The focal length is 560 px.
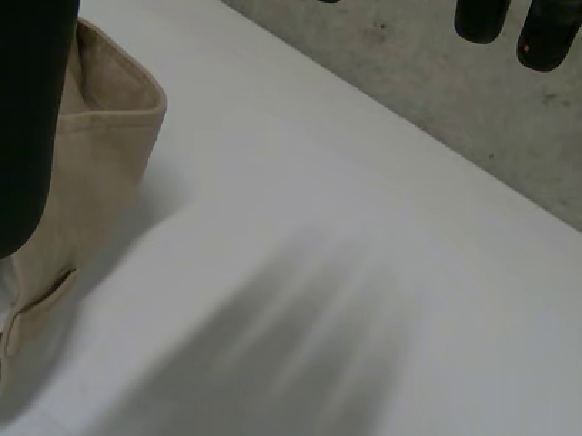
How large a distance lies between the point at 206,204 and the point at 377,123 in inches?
12.47

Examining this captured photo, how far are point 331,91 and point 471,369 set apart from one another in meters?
0.38

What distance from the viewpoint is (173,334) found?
0.26 metres

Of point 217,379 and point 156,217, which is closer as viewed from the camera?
point 217,379

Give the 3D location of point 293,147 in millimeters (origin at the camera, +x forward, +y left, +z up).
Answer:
(469, -2, 59)

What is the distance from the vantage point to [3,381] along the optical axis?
19.8cm

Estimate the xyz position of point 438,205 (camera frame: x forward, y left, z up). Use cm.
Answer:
(49.7, -13.1, 1.1)

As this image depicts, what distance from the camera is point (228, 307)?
0.927 feet

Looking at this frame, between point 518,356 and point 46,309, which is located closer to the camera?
point 46,309

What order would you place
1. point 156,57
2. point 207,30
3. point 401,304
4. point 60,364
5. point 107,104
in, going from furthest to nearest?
point 207,30, point 156,57, point 401,304, point 107,104, point 60,364

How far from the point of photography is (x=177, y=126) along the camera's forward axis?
1.362 feet

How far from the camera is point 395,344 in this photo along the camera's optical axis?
318mm

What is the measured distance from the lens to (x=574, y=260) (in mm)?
549

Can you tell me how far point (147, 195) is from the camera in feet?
1.08

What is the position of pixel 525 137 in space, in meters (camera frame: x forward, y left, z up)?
(0.616, -0.262, 0.090)

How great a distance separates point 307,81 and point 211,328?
41.4cm

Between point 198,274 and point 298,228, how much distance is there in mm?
92

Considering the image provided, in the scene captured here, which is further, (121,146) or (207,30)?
(207,30)

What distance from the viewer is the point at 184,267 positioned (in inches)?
11.52

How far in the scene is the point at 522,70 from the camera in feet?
1.94

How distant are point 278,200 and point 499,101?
35.2 cm

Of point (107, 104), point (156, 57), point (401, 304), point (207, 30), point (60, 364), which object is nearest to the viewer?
point (60, 364)

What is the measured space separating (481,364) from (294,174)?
7.40 inches
